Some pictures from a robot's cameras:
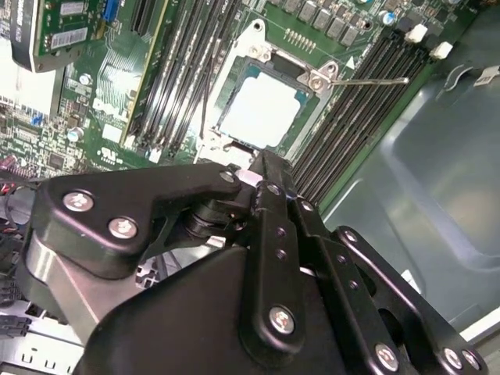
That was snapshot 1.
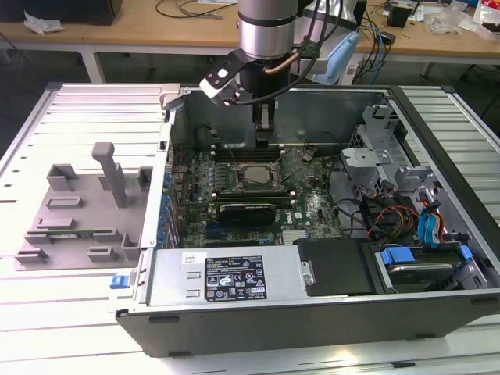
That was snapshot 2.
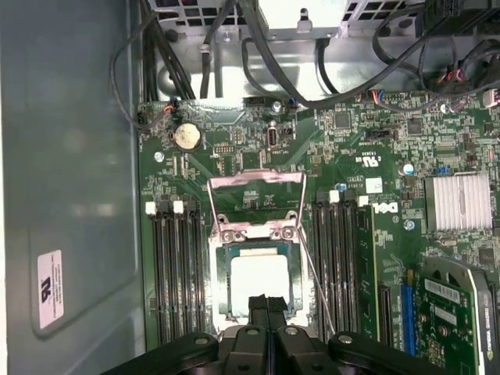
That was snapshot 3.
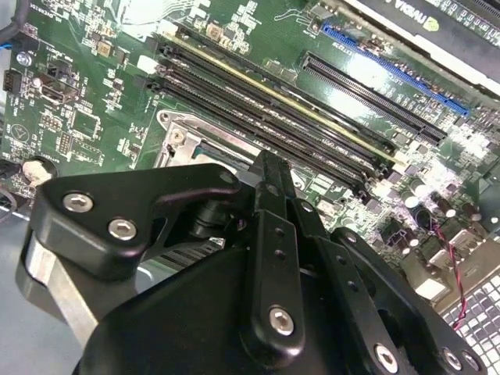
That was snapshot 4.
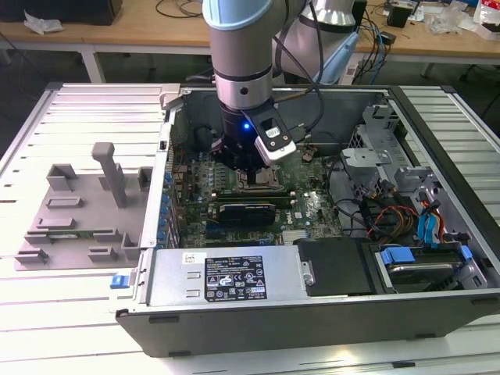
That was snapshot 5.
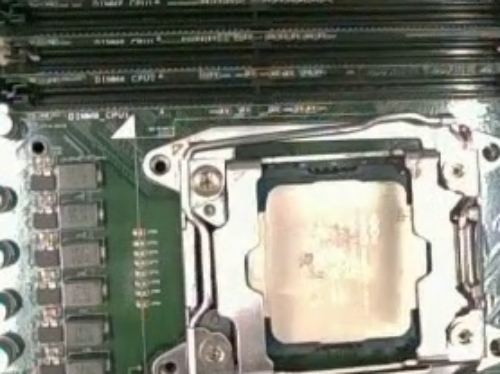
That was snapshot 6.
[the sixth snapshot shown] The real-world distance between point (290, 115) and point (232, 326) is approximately 6 cm.
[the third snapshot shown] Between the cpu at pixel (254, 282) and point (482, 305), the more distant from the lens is the cpu at pixel (254, 282).
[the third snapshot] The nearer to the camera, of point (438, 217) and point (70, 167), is point (70, 167).
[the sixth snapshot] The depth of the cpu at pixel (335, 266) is 19 cm.
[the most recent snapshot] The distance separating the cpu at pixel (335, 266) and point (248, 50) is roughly 6 cm.
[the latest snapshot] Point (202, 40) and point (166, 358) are 9 cm apart.
